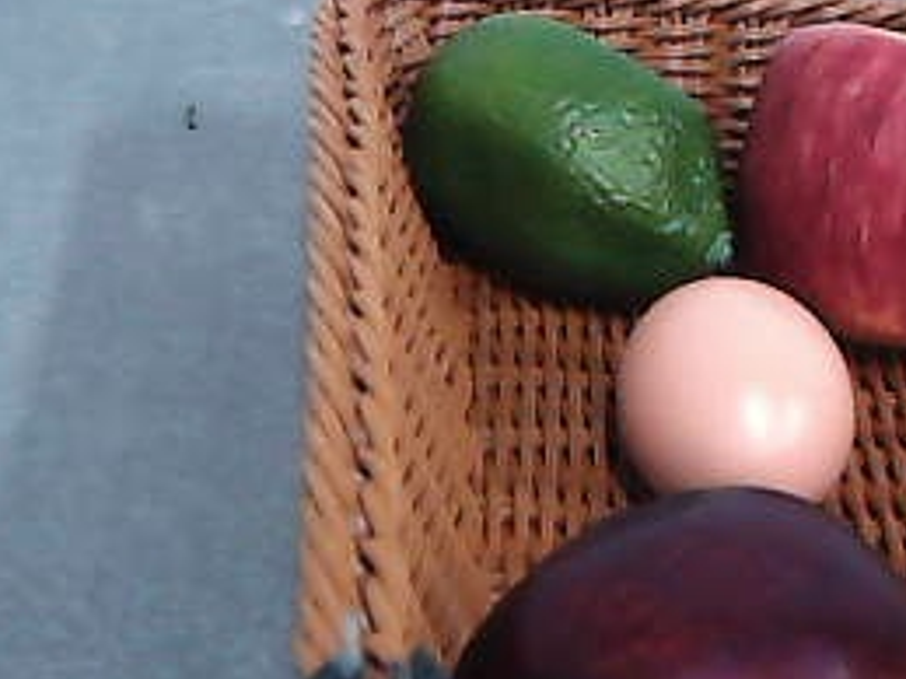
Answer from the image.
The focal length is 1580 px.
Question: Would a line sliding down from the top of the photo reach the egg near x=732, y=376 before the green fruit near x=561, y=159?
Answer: no

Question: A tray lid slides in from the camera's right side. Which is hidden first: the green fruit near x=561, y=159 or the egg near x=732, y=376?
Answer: the egg

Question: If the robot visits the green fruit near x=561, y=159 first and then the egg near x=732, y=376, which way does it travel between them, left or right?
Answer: right

